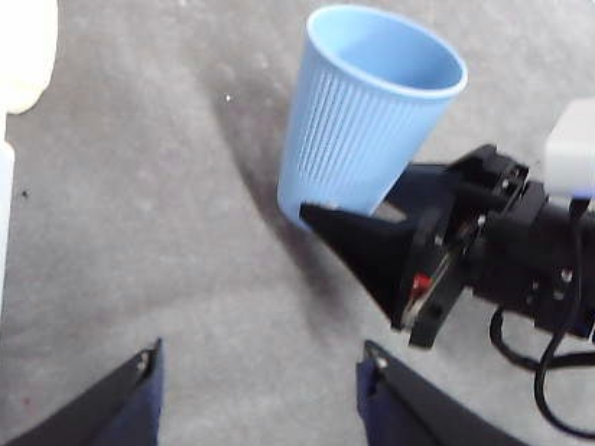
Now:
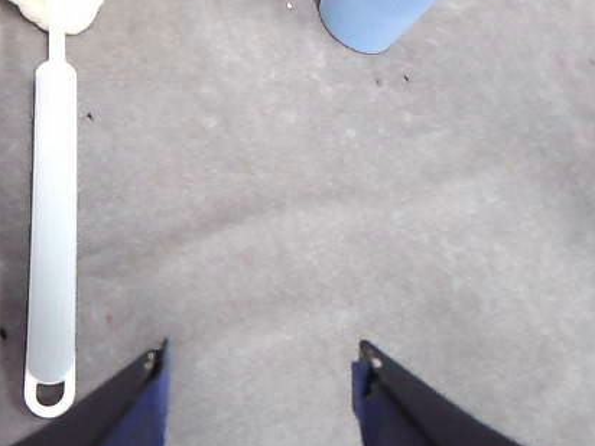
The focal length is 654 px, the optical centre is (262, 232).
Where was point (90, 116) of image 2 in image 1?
[25, 194]
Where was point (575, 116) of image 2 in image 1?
hidden
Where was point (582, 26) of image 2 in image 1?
[496, 132]
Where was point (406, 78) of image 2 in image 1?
hidden
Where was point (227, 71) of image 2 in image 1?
[165, 157]
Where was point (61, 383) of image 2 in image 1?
out of view
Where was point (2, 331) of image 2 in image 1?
out of view
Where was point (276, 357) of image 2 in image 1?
[196, 443]
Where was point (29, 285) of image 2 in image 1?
out of view
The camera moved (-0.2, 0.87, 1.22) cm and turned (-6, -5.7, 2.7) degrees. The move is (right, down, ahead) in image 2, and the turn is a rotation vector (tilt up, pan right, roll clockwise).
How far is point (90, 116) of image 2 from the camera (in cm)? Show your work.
Same point in image 1: (25, 194)
Lens distortion: small
Without the rotation = (25, 194) rotated by (6, 5.7, -2.7) degrees = (91, 136)
Parallax in y = 136 - 116 = 20 px
Pixels from centre = 136 - 232 = -96 px
Depth = (focal length * move down - pixels from centre * move ahead) / parallax = (654 * 0.87 - (-96) * 1.22) / 20 = (568.98 - (-117.12)) / 20 = 686.1 / 20 = 34.3 cm
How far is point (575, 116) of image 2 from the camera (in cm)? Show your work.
Same point in image 1: hidden, so can't triangulate
Depth ~ 48.8 cm
